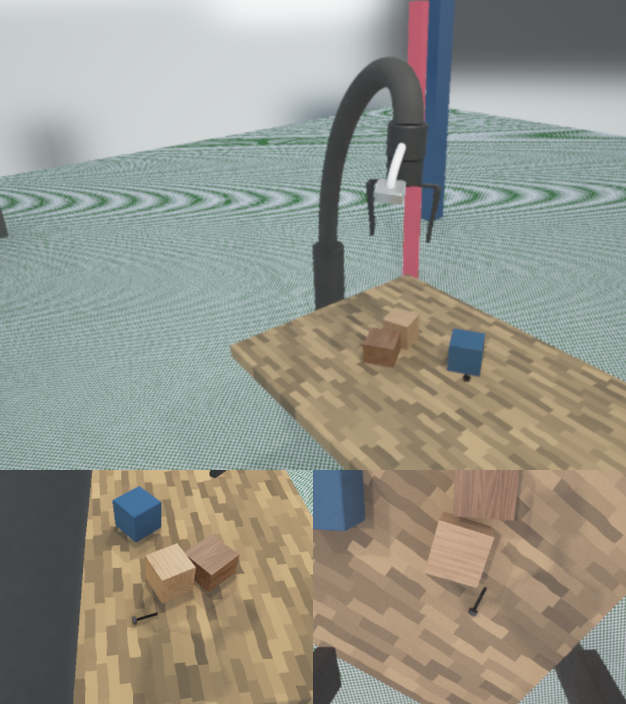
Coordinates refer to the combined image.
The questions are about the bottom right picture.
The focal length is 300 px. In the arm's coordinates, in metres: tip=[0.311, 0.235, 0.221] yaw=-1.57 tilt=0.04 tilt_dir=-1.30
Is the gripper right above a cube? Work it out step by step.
Cube: at (460, 550)
Going straight down, the gripper lands at: (464, 551)
Offset right in the image ≈ -0.004 m
Offset up in the image ≈ 0.002 m
Image right, in the arm's axes = (cos(yaw), sin(yaw)) = (cos(-1.57), sin(-1.57)) = (0.001, -1.000)
Image up, in the arm's axes = (-sin(yaw), cos(yaw)) = (1.000, 0.001)
Move = offset right × image right + offset up × image up = -0.004 × (0.001, -1.000) + 0.002 × (1.000, 0.001) = (0.002, 0.004) m
Goal = tip + move = (0.311, 0.235) + (0.002, 0.004) = (0.313, 0.239) m
Distance to move = √(0.002² + 0.004²) = 0.004 m
Lined up (within 0.02 m)? 0.004 < 0.02, so yes
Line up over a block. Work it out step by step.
Block: at (486, 484)
Going straight down, the gripper lands at: (464, 551)
Offset right in the image ≈ 0.022 m
Offset up in the image ≈ 0.064 m
Image right, in the arm's axes = (cos(yaw), sin(yaw)) = (cos(-1.57), sin(-1.57)) = (0.001, -1.000)
Image up, in the arm's axes = (-sin(yaw), cos(yaw)) = (1.000, 0.001)
Move = offset right × image right + offset up × image up = 0.022 × (0.001, -1.000) + 0.064 × (1.000, 0.001) = (0.064, -0.022) m
Goal = tip + move = (0.311, 0.235) + (0.064, -0.022) = (0.375, 0.213) m
Distance to move = √(0.064² + (-0.022)²) = 0.068 m
Already lined up (within 0.02 m)? 0.068 ≥ 0.02, so no
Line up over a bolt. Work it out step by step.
Bolt: at (473, 610)
Going straight down, the gripper lands at: (464, 551)
Offset right in the image ≈ 0.010 m
Offset up in the image ≈ -0.088 m
Image right, in the arm's axes = (cos(yaw), sin(yaw)) = (cos(-1.57), sin(-1.57)) = (0.001, -1.000)
Image up, in the arm's axes = (-sin(yaw), cos(yaw)) = (1.000, 0.001)
Move = offset right × image right + offset up × image up = 0.010 × (0.001, -1.000) + (-0.088) × (1.000, 0.001) = (-0.088, -0.010) m
Goal = tip + move = (0.311, 0.235) + (-0.088, -0.010) = (0.223, 0.225) m
Distance to move = √((-0.088)² + (-0.010)²) = 0.089 m
Already lined up (within 0.02 m)? 0.089 ≥ 0.02, so no
